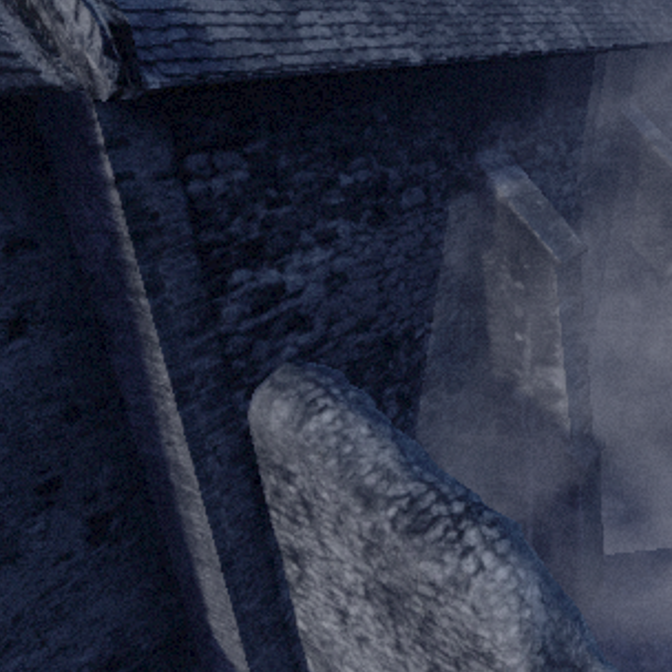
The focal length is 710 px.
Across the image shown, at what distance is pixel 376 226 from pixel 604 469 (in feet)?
24.4

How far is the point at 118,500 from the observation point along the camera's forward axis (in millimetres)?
5979

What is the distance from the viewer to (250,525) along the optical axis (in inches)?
237

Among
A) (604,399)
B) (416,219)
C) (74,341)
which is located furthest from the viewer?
(604,399)

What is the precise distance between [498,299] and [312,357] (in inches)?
110

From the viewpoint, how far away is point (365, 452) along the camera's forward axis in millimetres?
5338

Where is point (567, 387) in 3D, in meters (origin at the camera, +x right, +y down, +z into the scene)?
(2.69, 0.60, 7.83)

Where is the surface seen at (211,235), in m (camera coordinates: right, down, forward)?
(-0.85, -0.73, 5.40)

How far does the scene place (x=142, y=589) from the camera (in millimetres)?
6266

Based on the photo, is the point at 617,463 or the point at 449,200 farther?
the point at 617,463

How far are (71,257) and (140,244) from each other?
0.70 meters

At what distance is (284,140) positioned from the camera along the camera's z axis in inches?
227

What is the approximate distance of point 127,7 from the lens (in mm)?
4730

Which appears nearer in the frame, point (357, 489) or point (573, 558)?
point (357, 489)

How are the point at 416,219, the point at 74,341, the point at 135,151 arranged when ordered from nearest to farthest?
the point at 135,151
the point at 74,341
the point at 416,219

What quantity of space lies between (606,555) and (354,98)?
737 centimetres

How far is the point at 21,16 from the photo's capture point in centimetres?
477

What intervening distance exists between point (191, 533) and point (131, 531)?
0.52 meters

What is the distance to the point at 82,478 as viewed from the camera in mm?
5733

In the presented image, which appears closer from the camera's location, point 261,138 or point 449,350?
point 261,138

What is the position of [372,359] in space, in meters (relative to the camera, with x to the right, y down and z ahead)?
(0.40, 0.22, 6.86)

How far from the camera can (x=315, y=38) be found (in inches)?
219

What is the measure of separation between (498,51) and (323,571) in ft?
17.2
